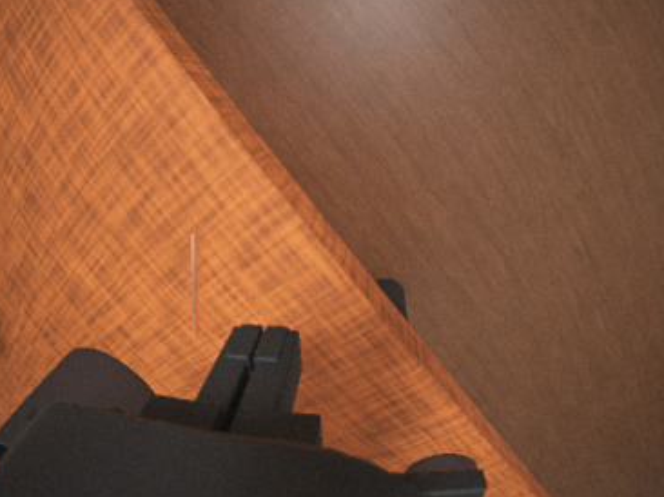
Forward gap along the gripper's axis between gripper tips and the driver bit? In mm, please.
Approximately 51 millimeters.
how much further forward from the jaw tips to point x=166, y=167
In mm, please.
Approximately 53 millimeters.
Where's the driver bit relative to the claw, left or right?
Left.
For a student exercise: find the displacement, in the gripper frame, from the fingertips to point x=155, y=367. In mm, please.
93 millimeters to the left, 64 millimeters down, 55 millimeters forward.
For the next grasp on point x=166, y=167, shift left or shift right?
Left.
